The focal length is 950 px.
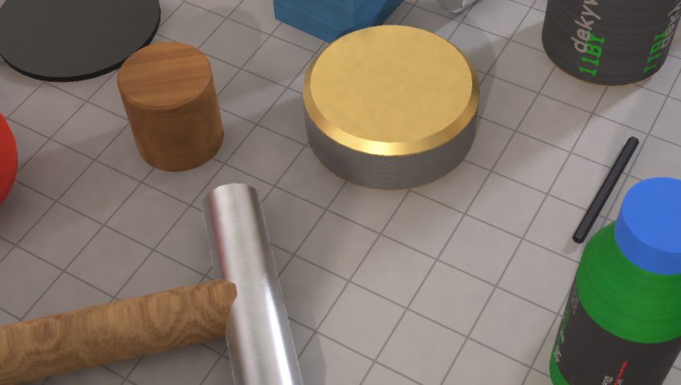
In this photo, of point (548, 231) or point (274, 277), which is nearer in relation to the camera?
point (274, 277)

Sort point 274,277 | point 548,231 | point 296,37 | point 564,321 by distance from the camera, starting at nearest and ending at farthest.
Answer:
point 564,321
point 274,277
point 548,231
point 296,37

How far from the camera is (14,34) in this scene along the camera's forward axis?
20.68 inches

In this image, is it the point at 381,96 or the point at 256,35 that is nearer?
the point at 381,96

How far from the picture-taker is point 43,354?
0.385m

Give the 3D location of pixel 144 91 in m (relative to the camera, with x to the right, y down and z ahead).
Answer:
(-0.090, -0.046, 0.436)

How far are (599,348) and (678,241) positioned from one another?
61 mm

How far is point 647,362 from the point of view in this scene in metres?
0.340

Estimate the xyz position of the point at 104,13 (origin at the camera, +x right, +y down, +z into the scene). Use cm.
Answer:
(-13.2, -10.1, 53.4)

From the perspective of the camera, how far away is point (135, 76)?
0.442m

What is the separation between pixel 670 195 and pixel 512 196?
0.144 m

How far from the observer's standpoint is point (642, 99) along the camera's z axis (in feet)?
1.598

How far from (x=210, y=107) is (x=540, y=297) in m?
0.175

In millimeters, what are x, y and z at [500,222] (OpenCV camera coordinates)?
(75, 14, 443)

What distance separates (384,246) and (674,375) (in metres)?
0.136

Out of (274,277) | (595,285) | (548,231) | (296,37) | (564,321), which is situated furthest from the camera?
(296,37)

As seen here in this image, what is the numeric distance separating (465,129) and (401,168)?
1.38 inches

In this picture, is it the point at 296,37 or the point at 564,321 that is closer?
the point at 564,321

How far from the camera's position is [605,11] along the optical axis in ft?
1.477

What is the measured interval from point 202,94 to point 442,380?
0.168m

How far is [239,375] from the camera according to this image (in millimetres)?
377

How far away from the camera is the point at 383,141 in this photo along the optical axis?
16.92 inches

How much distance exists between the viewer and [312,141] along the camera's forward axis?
18.07 inches
